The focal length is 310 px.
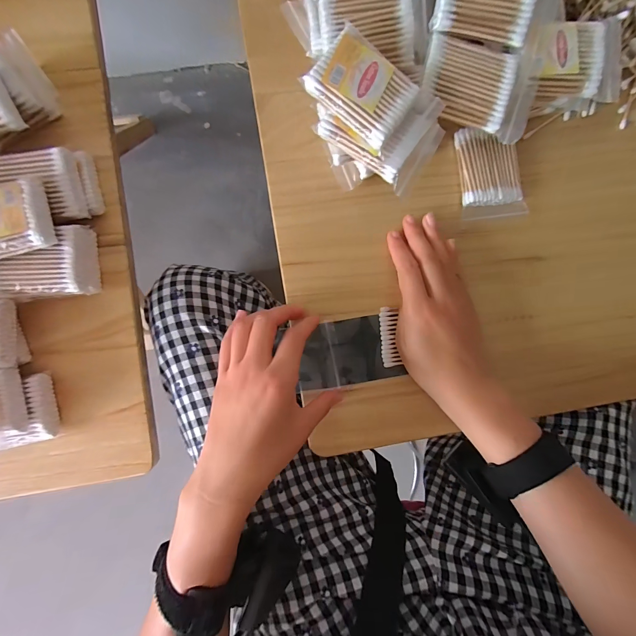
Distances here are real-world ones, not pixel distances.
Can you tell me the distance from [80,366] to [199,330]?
115 millimetres

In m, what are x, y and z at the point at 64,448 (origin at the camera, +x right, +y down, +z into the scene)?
(-0.233, 0.120, 0.289)

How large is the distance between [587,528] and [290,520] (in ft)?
0.729

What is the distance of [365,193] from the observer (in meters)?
0.320

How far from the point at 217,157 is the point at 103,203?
648mm

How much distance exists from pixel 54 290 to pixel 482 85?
38.4cm

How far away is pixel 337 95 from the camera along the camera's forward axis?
0.226 meters

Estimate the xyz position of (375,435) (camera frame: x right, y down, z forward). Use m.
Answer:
(0.057, 0.115, 0.309)

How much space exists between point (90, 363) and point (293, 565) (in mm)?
257

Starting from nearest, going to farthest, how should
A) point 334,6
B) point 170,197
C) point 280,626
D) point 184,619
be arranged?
point 184,619, point 334,6, point 280,626, point 170,197

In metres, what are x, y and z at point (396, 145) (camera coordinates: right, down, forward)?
(0.061, -0.135, 0.245)

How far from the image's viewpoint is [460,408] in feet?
0.880

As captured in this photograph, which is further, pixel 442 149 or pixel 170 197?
pixel 170 197

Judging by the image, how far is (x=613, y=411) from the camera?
326 mm

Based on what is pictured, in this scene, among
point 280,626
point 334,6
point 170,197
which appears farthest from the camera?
point 170,197

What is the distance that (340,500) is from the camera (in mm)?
299

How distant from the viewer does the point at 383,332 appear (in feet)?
0.994

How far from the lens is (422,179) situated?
1.038 ft

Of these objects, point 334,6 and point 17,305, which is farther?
point 17,305

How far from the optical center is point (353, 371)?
303 millimetres

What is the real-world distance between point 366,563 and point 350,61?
408mm

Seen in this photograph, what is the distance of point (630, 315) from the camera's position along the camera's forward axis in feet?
1.098
